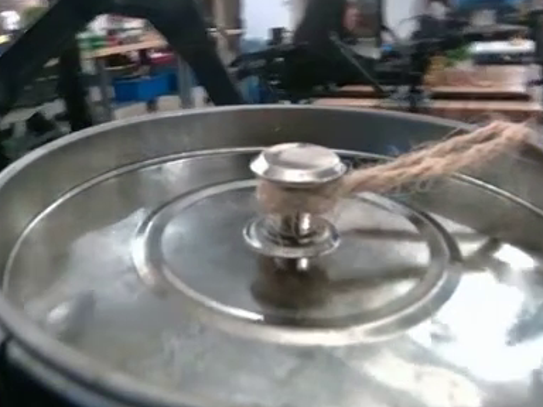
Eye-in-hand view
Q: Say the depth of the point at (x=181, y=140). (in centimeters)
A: roughly 15.4 centimeters
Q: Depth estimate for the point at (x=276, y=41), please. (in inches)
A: roughly 75.0 inches
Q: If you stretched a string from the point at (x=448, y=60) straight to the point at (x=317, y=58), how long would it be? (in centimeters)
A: roughly 54.1 centimeters
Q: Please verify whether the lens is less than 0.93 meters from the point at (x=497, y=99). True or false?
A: false
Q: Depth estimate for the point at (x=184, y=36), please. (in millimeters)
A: roughly 457 millimeters
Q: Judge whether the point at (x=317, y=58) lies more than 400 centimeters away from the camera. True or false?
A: false
